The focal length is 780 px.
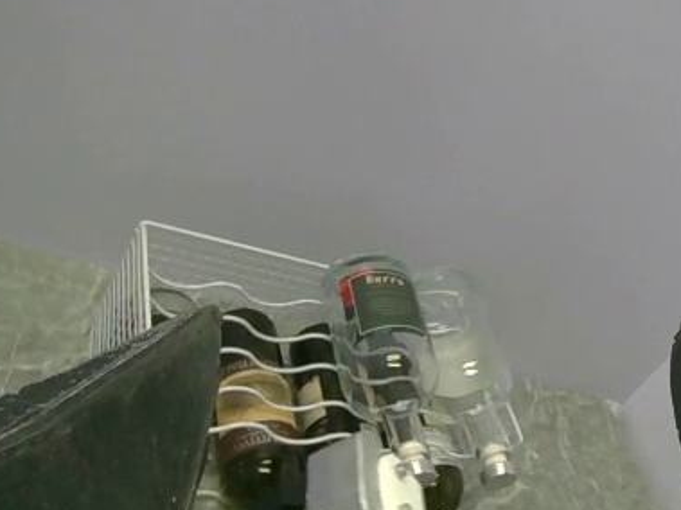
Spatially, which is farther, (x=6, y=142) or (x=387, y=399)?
(x=6, y=142)

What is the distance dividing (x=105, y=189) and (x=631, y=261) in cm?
64.4

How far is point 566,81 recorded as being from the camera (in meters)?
0.80

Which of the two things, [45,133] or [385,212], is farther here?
[385,212]

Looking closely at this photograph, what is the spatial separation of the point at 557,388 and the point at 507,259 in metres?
0.29

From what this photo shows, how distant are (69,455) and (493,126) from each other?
30.37 inches

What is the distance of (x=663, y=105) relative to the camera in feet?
2.72

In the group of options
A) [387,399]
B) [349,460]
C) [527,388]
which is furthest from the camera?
[527,388]

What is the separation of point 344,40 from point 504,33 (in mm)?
159

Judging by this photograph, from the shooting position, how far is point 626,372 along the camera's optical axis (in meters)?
1.15

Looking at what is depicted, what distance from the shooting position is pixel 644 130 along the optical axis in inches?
33.53

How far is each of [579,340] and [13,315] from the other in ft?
2.34

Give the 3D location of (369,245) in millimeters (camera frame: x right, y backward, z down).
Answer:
(38, -920, -12)

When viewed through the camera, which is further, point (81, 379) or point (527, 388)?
point (527, 388)

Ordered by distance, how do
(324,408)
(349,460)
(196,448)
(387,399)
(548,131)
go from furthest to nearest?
1. (548,131)
2. (324,408)
3. (387,399)
4. (349,460)
5. (196,448)

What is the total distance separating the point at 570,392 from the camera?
1145mm

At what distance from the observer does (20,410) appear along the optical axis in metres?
0.10

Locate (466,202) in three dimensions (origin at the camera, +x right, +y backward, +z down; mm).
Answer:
(149, -894, -62)

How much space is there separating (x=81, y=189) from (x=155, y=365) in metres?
0.74

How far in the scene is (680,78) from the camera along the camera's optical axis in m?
0.81

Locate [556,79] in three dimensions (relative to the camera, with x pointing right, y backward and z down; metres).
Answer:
(0.229, -0.795, -0.186)

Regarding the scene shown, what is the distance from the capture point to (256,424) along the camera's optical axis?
716 millimetres

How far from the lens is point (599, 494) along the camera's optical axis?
99.6 centimetres
